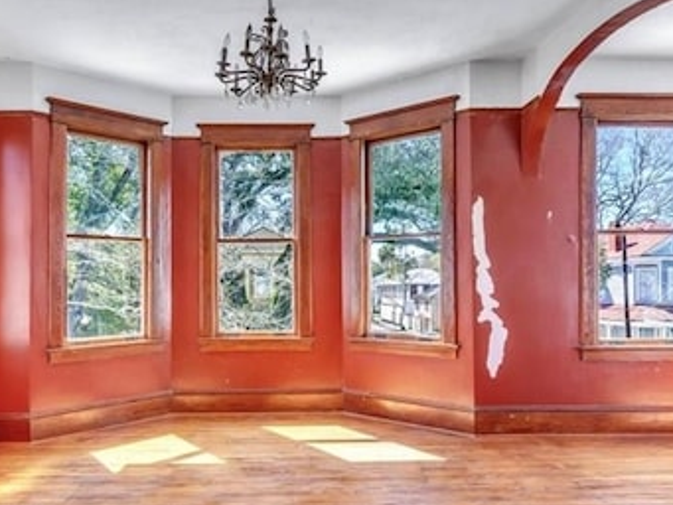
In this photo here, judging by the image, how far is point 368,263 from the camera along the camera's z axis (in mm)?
6083

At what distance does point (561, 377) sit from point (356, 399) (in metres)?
1.74

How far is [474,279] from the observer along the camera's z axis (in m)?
5.42

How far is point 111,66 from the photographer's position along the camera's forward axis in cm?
520

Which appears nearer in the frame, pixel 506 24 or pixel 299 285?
pixel 506 24

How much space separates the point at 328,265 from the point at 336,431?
5.01 ft

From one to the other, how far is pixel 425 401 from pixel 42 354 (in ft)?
10.1

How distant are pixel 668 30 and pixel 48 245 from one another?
4.75m

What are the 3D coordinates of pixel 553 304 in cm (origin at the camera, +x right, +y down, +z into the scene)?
(168, 42, 545)

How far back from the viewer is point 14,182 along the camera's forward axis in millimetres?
4995

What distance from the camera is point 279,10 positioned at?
14.0 feet

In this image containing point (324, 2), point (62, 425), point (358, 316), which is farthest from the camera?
point (358, 316)

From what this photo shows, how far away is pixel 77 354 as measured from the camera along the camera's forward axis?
523 cm

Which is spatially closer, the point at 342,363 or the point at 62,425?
the point at 62,425

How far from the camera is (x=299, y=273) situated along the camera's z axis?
20.3ft

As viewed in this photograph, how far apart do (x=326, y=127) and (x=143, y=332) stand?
2.49 m

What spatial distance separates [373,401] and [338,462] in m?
1.53

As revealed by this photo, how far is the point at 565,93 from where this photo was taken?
5.55 meters

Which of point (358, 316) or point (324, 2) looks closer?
point (324, 2)

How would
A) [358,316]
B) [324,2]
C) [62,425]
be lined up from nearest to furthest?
[324,2]
[62,425]
[358,316]

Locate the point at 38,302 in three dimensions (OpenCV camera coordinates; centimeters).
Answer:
(-230, 39, 502)

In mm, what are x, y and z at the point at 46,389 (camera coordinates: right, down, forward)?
(-2249, 1063, 5028)

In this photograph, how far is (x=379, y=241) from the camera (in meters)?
6.02
